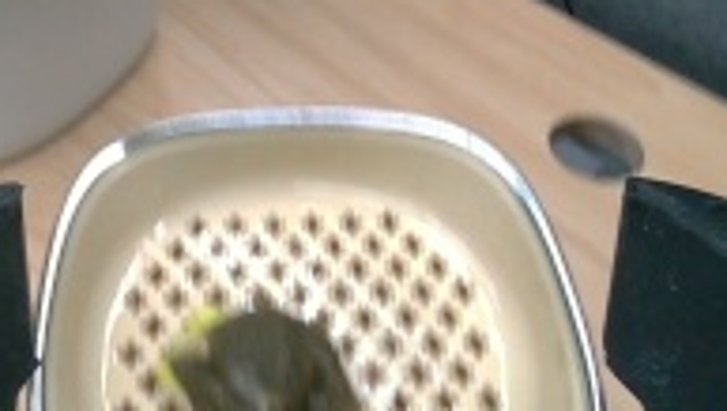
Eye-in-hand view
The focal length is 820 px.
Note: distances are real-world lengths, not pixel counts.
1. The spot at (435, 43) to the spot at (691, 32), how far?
approximately 52.3 inches
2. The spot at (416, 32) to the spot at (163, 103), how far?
approximately 6.5 inches
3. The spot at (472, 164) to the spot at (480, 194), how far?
approximately 0.4 inches
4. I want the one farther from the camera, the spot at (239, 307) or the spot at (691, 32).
the spot at (691, 32)
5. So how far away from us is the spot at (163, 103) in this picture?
approximately 17.8 inches
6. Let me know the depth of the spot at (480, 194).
approximately 10.4 inches
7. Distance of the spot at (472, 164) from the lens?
approximately 10.4 inches
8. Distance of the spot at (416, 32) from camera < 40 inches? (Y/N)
Y
